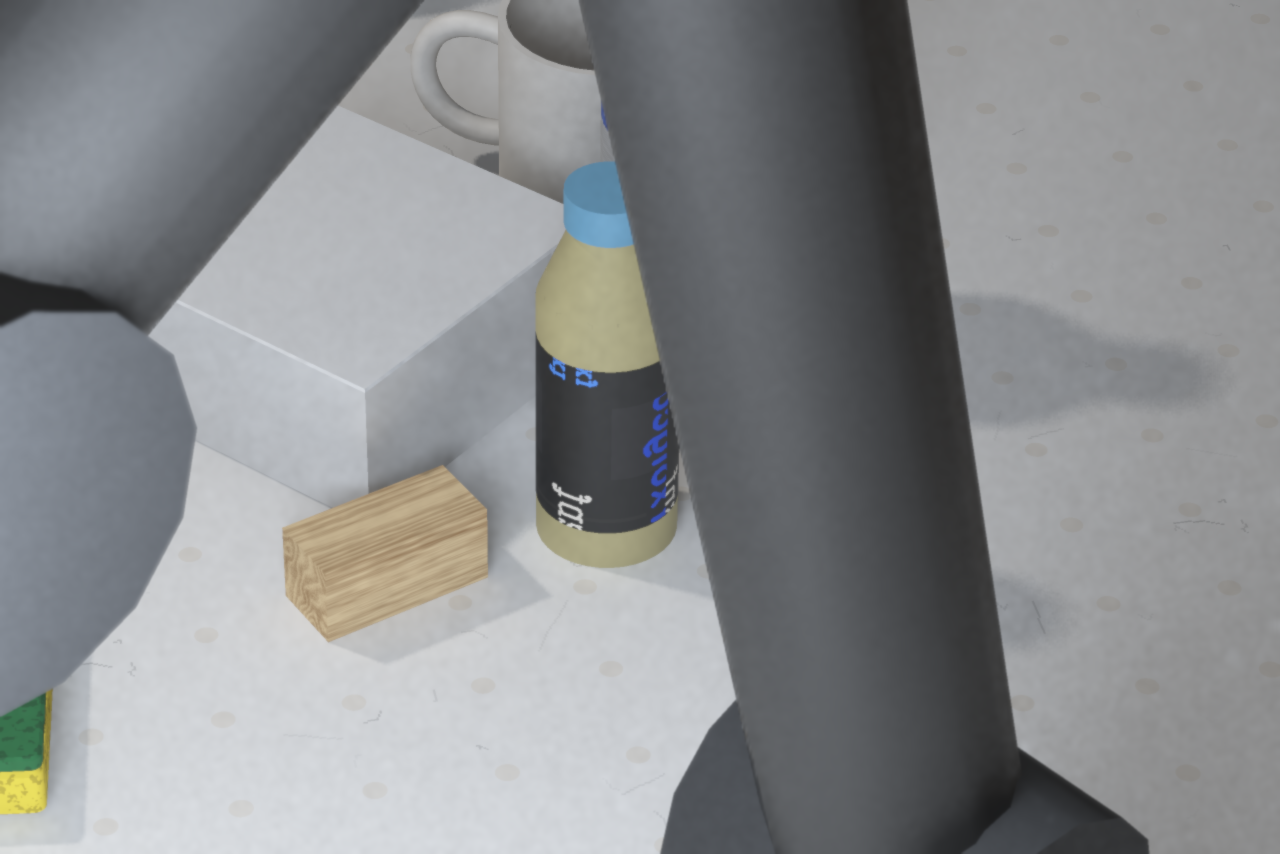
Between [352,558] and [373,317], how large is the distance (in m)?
0.097

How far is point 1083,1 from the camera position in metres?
1.670

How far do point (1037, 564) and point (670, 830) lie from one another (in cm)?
38.9

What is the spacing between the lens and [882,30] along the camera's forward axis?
79.9cm

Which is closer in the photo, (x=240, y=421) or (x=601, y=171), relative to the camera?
(x=601, y=171)

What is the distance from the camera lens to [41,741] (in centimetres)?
127.4

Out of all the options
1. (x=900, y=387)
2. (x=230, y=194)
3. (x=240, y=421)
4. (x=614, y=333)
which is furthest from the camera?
(x=240, y=421)

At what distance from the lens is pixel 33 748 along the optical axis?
1.270m

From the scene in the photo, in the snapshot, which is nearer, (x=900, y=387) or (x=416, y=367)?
(x=900, y=387)

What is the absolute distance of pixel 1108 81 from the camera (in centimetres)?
162.3

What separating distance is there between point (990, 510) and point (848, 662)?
0.499 m

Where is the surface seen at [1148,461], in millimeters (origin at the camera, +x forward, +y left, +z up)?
(1432, -177, -12)

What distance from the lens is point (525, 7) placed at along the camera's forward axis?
153.2 centimetres

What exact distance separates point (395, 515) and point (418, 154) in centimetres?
17.2

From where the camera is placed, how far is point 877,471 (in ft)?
2.867

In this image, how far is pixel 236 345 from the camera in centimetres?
139.1

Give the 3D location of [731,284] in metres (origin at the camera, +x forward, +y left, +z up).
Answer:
(0.831, -0.018, 0.029)
